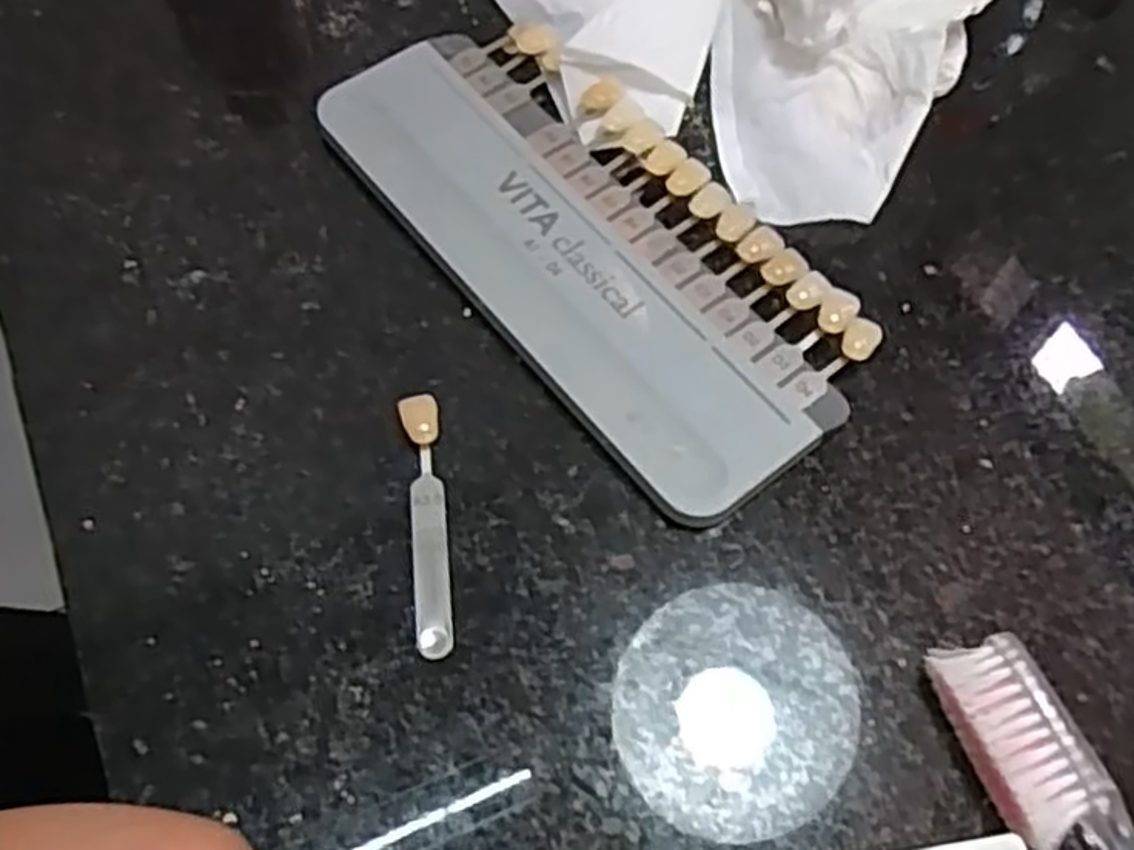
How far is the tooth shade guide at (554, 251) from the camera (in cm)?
24.5
